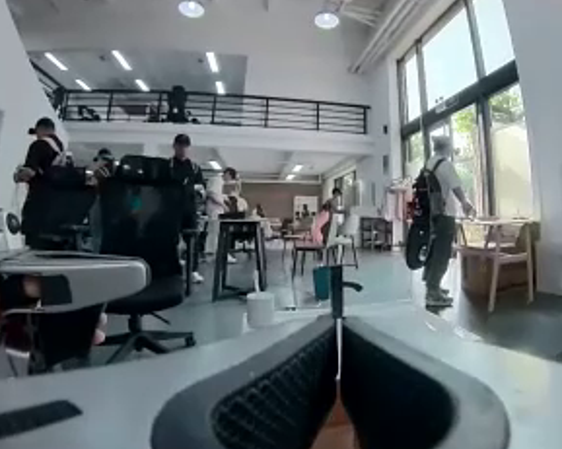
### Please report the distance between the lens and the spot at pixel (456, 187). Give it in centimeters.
The spot at pixel (456, 187) sits about 244.6 centimeters away.

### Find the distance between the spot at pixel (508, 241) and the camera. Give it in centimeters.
Roughly 258.7 centimeters.

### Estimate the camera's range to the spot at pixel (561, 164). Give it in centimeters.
The camera is 212.1 centimeters from the spot at pixel (561, 164).

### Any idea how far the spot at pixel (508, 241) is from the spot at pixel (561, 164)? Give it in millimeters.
Estimated: 1024 millimeters.

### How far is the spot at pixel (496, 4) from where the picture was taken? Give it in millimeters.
Roughly 2824 millimeters from the viewpoint.

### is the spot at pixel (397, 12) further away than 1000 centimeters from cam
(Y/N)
N.

